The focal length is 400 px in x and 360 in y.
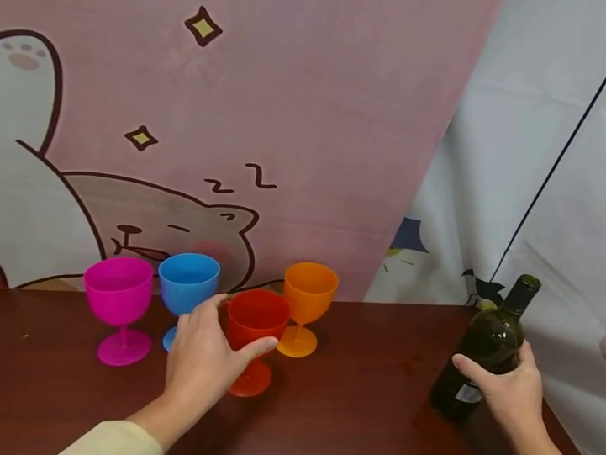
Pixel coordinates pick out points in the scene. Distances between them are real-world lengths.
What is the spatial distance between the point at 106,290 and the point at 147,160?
8.08 inches

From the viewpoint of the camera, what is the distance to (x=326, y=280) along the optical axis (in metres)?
0.62

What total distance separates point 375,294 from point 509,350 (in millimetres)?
336

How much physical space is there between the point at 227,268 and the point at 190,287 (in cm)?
15.3

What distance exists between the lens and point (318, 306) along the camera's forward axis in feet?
2.09

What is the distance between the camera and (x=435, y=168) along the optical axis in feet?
2.15

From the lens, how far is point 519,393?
1.576ft

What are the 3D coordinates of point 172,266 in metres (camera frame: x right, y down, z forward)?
(-0.189, 0.063, 0.604)

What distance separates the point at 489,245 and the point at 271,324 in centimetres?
45.4

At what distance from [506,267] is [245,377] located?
0.51 metres

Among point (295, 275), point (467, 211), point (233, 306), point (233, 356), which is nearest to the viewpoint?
point (233, 356)

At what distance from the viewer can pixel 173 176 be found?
23.95 inches

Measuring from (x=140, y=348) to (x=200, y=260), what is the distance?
188mm

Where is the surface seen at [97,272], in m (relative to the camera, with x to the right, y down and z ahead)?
(-0.273, 0.067, 0.563)

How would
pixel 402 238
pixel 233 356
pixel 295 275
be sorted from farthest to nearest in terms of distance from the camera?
pixel 402 238 > pixel 295 275 > pixel 233 356

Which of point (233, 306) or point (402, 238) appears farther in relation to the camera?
point (402, 238)

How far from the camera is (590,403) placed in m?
0.55

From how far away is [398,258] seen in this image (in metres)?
0.76

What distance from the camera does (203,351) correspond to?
1.524 ft

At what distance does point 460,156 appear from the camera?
25.20 inches

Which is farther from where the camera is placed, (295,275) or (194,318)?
(295,275)

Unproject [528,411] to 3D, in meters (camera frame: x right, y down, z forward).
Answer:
(0.281, 0.254, 0.467)

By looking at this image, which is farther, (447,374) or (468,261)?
(468,261)
